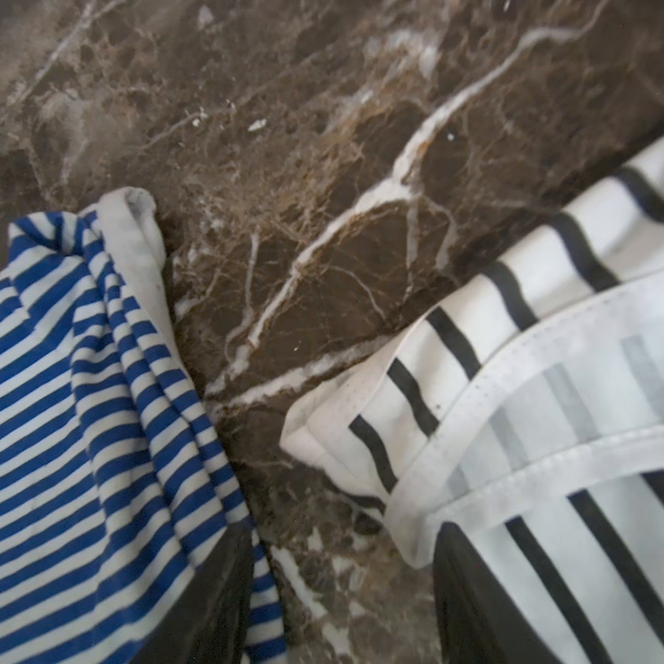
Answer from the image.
> how far is the hand from the striped cloth seen at (x=27, y=489) at the finger tips
Measure in cm.
~13.6 centimeters.
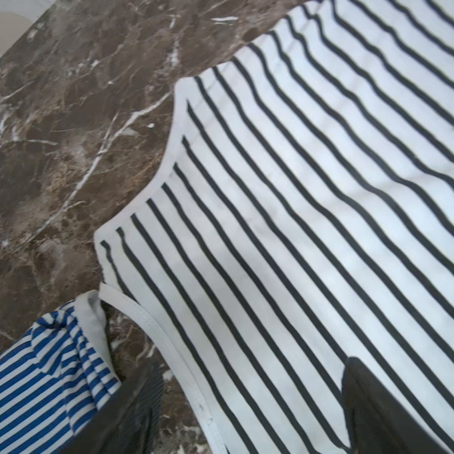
> how far is the hand from the striped cloth seen at (x=374, y=210) at the finger tips
Measure in cm.
~14.1 centimeters.
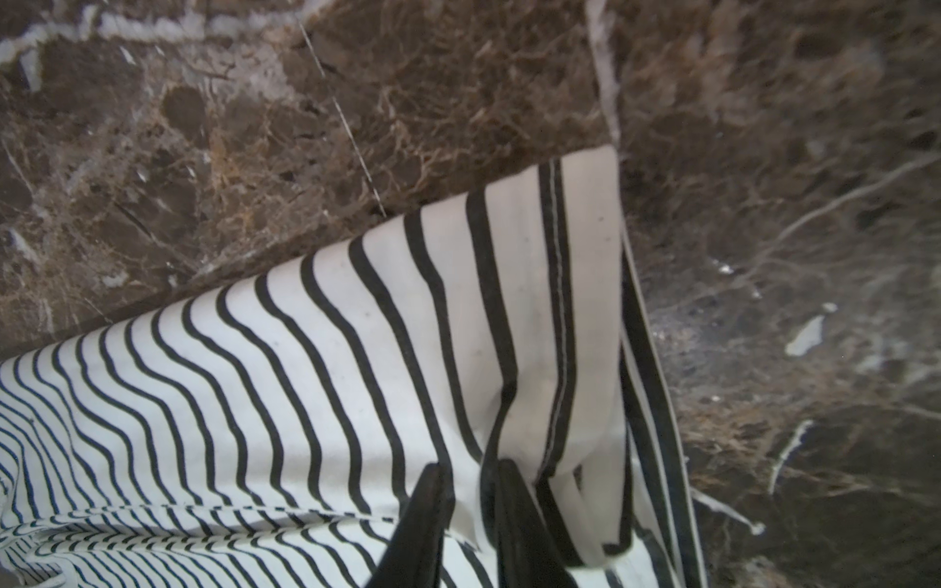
> how far is the hand from the striped cloth seen at (x=220, y=439) at the finger tips
Measure in cm.
~11.8 centimeters.
